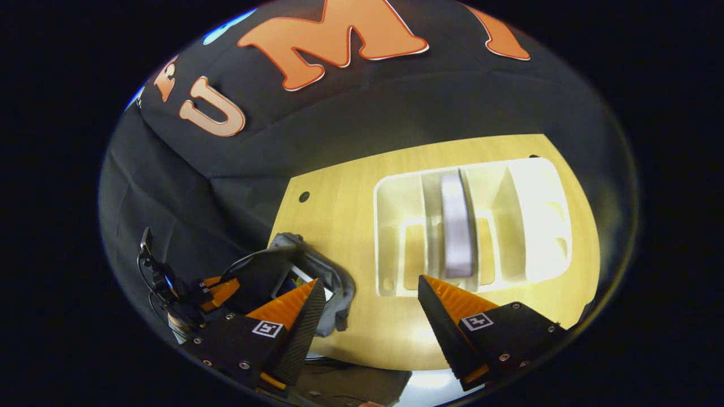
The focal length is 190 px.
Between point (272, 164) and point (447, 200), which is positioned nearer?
point (447, 200)

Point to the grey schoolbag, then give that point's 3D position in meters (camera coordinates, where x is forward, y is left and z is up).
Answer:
(334, 277), at (0.431, 0.078, -0.201)

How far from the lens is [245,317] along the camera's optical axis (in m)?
0.067

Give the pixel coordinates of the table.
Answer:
(350, 186)

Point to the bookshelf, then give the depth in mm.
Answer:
(396, 226), 427 mm

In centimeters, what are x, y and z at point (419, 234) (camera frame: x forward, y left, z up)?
(43.3, -13.7, -7.5)

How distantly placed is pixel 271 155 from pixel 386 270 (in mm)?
650

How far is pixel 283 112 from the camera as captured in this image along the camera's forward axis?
0.435 metres

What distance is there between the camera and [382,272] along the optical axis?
0.306 metres

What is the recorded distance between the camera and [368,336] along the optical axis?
341mm

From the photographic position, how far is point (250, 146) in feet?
1.890

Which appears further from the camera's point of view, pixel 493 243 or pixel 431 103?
pixel 431 103

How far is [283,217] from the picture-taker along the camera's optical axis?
719mm

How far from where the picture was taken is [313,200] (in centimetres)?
69.1

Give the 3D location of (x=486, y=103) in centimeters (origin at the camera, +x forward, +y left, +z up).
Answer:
(34.4, -34.9, 33.8)

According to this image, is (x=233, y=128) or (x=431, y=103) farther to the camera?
(x=233, y=128)

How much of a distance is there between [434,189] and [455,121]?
31.7 centimetres

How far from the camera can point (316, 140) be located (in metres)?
0.575

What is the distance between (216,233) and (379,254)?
1.073 m

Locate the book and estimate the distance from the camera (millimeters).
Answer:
(457, 226), 193 millimeters

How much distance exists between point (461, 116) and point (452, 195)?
398 millimetres
